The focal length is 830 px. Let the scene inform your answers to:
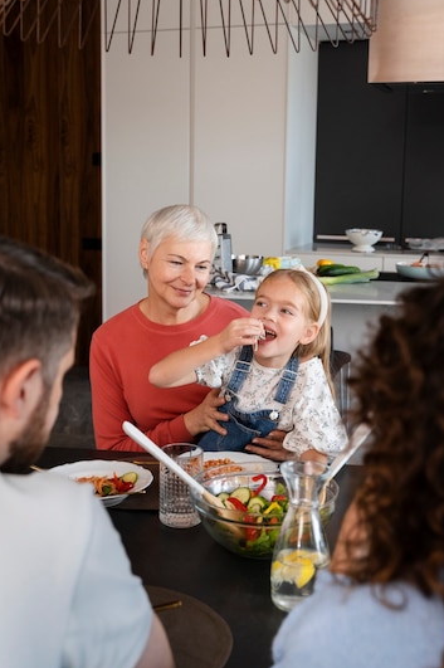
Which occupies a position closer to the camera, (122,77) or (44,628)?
(44,628)

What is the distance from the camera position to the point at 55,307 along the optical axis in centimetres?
90

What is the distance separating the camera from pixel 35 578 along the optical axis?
2.53 ft

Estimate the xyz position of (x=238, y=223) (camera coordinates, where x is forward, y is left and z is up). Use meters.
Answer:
(4.95, -0.10, 0.66)

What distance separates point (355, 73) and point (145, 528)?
4.36 metres

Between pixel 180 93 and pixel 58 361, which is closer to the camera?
pixel 58 361

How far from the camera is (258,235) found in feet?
16.1

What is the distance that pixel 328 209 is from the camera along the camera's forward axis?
17.8 ft

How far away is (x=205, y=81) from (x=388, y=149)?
48.8 inches

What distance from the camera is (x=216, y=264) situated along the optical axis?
150 inches

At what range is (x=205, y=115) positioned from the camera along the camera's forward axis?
4.89m

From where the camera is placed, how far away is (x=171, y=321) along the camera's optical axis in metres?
2.21

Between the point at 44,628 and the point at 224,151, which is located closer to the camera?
the point at 44,628

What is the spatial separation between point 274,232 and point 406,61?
1327 millimetres

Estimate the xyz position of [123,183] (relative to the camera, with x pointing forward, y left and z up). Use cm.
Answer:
(507, 60, 93)

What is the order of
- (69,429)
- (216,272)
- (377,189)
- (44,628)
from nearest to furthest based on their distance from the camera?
1. (44,628)
2. (216,272)
3. (69,429)
4. (377,189)

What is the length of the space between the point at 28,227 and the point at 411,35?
115 inches

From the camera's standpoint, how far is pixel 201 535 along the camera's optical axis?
142cm

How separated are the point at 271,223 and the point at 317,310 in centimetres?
294

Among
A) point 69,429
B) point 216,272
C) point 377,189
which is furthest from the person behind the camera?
point 377,189

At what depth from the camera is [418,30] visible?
3.80 m

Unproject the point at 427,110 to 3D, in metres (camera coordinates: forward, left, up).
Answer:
(5.07, -1.25, 1.37)

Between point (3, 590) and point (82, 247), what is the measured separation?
4875mm
